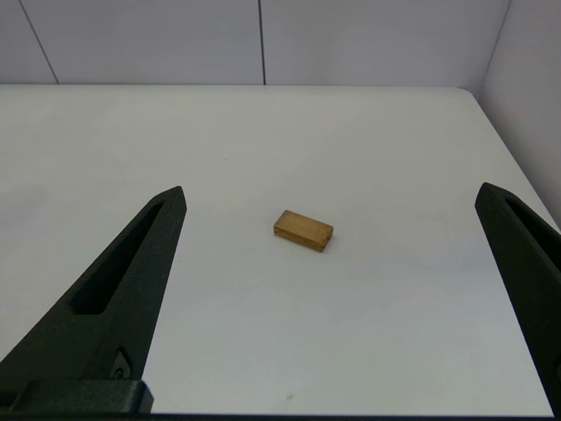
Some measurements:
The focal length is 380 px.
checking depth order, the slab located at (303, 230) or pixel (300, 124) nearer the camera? the slab located at (303, 230)
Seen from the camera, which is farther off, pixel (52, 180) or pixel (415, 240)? That would be pixel (52, 180).
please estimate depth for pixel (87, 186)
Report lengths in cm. 53.6cm, roughly.
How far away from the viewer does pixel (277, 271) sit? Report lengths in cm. It's roughly 40.9cm from the lens.
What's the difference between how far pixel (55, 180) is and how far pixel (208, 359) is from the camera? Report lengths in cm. Depth difference is 21.0cm.
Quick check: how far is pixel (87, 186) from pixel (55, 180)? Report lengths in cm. That's roughly 5.3cm.
